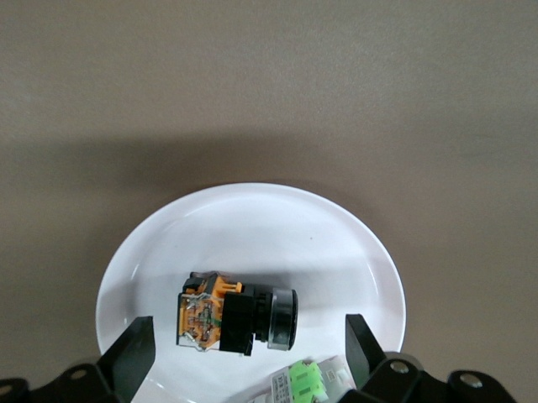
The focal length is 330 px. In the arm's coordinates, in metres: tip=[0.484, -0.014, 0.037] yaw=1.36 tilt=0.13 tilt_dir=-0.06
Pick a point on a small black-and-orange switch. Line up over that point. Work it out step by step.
Small black-and-orange switch: pixel (236, 315)
Spot straight below the gripper: (250, 299)
Gap right in the image: about -0.008 m
Gap up in the image: about -0.007 m
Image right, in the arm's axes = (cos(yaw), sin(yaw)) = (cos(1.36), sin(1.36)) = (0.209, 0.978)
Image up, in the arm's axes = (-sin(yaw), cos(yaw)) = (-0.978, 0.209)
Move = gap right * image right + gap up * image up = -0.008 * (0.209, 0.978) + (-0.007) * (-0.978, 0.209) = (0.005, -0.009) m
Target = tip + move = (0.484, -0.014) + (0.005, -0.009) = (0.489, -0.023) m
Distance to move = sqrt(0.005^2 + (-0.009)^2) = 0.010 m
Already lined up (within 0.02 m)? 0.010 < 0.02, so yes
